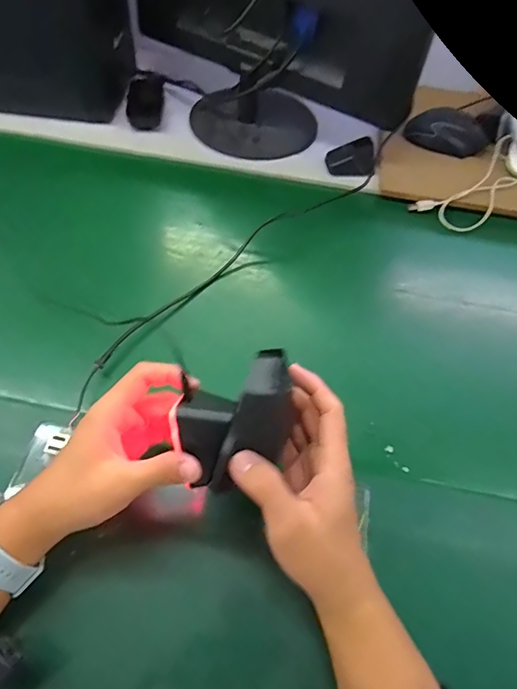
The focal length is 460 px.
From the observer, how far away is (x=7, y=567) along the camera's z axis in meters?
0.312

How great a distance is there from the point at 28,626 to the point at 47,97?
29.46 inches

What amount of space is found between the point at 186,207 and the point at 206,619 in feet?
1.584

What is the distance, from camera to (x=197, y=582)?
39.0 centimetres

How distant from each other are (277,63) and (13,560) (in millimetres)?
624

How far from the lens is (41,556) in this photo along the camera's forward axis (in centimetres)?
33.5

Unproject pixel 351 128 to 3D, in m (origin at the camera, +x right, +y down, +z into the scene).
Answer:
(0.132, -0.309, 0.662)

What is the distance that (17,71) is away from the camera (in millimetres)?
731

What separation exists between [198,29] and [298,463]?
60.5cm

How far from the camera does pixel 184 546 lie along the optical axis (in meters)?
0.400

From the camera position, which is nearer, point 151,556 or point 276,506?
point 276,506

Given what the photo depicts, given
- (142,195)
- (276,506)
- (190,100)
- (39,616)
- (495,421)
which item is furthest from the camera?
(190,100)

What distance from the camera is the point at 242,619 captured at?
1.222ft

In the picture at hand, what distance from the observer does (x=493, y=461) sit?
54.9 centimetres

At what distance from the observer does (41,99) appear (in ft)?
2.450

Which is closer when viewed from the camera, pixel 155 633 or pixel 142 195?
pixel 155 633

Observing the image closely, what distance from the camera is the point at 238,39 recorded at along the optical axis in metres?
0.614

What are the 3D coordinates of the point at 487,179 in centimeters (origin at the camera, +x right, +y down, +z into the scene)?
(31.0, -22.3, 62.4)

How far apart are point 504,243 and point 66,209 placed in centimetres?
58.1

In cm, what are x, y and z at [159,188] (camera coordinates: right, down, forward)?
(-13.5, -21.2, 62.8)

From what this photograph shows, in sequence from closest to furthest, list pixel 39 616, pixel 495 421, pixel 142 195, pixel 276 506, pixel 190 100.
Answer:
pixel 276 506 → pixel 39 616 → pixel 495 421 → pixel 142 195 → pixel 190 100

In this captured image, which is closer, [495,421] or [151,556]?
[151,556]

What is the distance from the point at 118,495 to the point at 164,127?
566 mm
